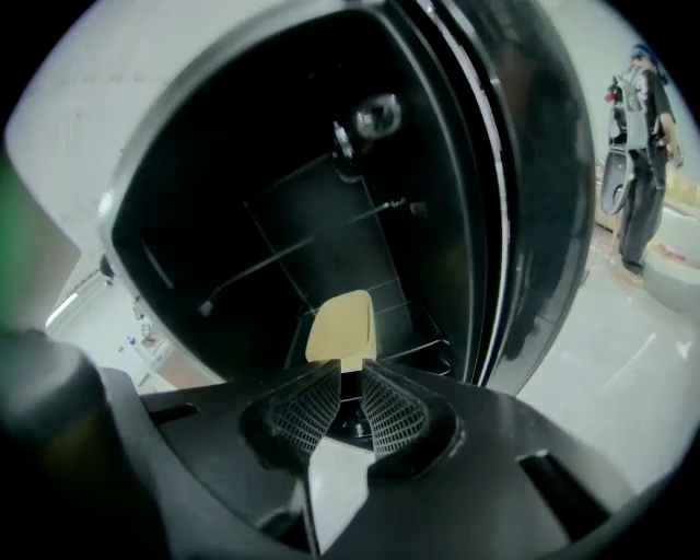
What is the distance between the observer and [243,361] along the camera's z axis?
243mm

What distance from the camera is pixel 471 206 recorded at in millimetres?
81

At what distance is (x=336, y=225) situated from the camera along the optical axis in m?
0.376

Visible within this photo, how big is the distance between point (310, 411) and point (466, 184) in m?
0.150

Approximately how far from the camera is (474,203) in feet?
0.259

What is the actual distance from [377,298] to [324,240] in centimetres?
21.6

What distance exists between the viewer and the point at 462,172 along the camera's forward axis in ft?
0.239

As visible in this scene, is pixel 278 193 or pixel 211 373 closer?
pixel 211 373

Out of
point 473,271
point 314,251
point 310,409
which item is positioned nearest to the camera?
point 310,409

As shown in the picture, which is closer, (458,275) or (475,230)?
(475,230)

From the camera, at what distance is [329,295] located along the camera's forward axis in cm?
46.7

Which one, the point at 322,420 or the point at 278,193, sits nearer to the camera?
the point at 322,420

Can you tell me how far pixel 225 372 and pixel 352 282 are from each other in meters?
0.347

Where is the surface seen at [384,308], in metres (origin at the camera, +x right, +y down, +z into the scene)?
(0.093, 0.087, 0.462)

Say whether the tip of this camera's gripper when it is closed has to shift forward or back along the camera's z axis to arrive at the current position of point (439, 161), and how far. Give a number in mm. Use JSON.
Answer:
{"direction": "back", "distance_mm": 24}

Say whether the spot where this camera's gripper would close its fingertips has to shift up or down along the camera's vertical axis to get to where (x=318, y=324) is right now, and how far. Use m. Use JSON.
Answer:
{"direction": "down", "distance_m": 0.040}

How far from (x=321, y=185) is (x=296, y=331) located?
35.7 cm

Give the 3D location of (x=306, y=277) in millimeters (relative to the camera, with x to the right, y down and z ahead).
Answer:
(-121, -3, 437)

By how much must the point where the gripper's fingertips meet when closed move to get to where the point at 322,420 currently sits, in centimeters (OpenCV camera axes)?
(-1.0, 2.6, -3.2)

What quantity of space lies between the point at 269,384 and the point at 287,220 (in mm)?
368

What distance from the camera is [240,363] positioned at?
0.772 feet

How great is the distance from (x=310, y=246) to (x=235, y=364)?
0.970 feet

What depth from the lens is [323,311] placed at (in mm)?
352

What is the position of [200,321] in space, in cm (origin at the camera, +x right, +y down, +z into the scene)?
(-22.0, 6.2, 18.7)

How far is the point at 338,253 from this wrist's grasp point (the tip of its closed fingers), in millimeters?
324

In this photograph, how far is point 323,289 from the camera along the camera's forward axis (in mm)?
456

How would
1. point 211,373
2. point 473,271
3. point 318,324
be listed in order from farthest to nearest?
point 318,324, point 211,373, point 473,271
